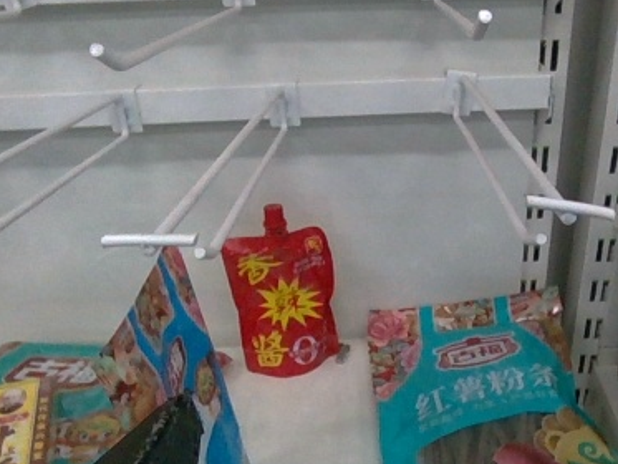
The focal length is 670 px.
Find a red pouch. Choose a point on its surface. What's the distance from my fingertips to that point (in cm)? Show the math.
Where the fingertips would meet: pixel (465, 424), depth ≈ 10.0 cm
Red pouch: pixel (282, 272), depth ≈ 60.9 cm
Ahead = object depth − fingertip depth = 60.9 − 10.0 = 50.9 cm
Right of the fingertips ≈ -12.3 cm
Down from the fingertips ≈ -2.4 cm
Total distance = √(ahead² + right² + down²) = √(50.9² + (-12.3)² + (-2.4)²) = 52.4 cm
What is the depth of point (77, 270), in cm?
64.6
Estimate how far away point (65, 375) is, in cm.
56.8
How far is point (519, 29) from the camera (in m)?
0.568
